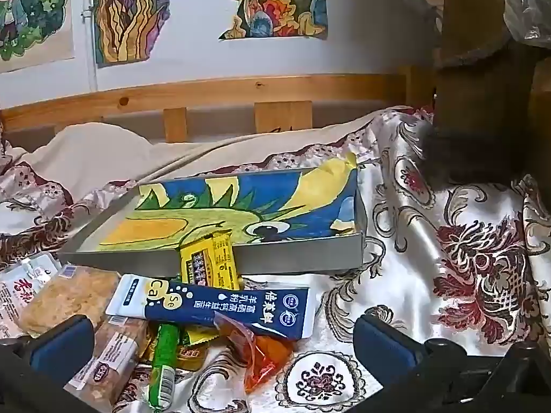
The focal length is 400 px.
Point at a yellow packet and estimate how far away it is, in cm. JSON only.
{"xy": [211, 262], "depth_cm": 36.5}
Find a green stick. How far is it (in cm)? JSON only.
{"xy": [164, 361], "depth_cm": 29.5}
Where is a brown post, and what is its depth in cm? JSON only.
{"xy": [482, 13], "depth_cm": 34.0}
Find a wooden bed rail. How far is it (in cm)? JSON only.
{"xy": [219, 94], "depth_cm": 78.9}
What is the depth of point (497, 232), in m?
0.334
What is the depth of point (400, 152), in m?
0.484
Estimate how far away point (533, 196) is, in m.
0.330
